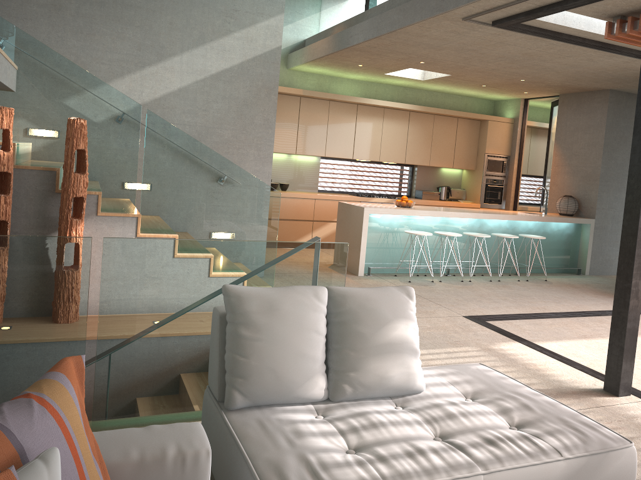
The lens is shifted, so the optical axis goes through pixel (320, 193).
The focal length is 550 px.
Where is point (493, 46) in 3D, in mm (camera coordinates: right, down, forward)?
(2022, -1721, 6464)

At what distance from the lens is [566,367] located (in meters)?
4.30

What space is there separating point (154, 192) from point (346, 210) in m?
3.33

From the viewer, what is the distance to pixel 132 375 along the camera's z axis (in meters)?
2.80

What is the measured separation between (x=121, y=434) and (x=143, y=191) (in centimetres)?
336

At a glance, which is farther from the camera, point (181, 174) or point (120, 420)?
point (181, 174)

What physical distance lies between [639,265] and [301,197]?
5.78 meters

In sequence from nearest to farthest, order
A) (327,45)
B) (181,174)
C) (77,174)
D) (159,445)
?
(159,445) → (77,174) → (181,174) → (327,45)

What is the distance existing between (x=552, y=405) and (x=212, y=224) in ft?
10.9

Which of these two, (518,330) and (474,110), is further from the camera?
(474,110)

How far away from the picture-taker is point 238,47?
249 inches

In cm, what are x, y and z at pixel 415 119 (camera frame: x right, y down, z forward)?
(171, -133, 995)

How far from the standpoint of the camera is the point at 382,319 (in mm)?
2529

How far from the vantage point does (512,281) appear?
7.72 meters

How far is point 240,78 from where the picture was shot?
6360 millimetres

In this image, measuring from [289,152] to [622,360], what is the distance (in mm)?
6162

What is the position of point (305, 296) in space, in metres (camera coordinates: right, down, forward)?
(-0.06, 0.45, 2.43)

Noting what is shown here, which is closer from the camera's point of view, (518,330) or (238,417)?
(238,417)

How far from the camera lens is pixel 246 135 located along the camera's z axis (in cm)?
645

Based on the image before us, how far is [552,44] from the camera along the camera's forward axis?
6142mm

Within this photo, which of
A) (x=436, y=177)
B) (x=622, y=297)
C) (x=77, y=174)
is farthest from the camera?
(x=436, y=177)

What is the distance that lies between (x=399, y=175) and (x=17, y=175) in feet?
24.0

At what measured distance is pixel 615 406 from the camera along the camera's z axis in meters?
3.62
